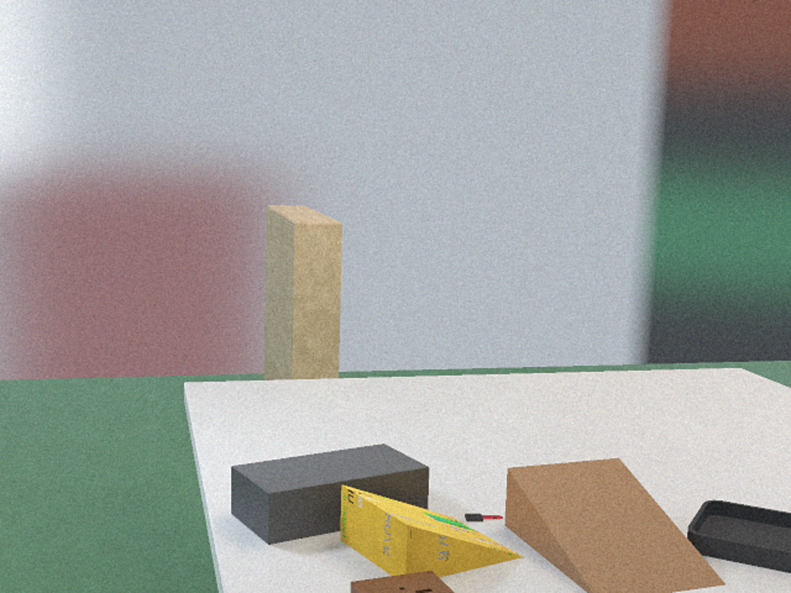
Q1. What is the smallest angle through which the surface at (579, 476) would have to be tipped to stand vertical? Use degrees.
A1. roughly 72 deg

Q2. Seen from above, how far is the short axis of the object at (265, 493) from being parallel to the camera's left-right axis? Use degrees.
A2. roughly 58 deg

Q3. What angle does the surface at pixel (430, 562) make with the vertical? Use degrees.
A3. roughly 0 deg

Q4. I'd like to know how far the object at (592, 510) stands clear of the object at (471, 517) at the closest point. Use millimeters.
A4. roughly 16 millimeters

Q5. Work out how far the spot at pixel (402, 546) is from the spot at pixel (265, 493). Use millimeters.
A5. roughly 162 millimeters

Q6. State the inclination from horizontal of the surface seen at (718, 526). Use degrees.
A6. roughly 0 deg

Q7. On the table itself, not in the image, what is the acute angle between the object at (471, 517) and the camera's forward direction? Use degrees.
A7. roughly 85 deg

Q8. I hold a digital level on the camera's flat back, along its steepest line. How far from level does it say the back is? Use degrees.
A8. roughly 81 deg

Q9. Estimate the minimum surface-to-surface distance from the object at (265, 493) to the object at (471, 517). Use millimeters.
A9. roughly 40 millimeters

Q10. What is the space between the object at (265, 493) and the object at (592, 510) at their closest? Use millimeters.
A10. roughly 85 millimeters

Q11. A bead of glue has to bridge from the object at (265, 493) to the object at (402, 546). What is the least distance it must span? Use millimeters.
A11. roughly 19 millimeters

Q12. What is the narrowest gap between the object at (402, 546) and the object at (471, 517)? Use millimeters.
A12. roughly 6 millimeters

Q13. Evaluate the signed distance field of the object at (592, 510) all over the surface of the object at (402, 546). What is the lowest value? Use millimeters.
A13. roughly 19 millimeters

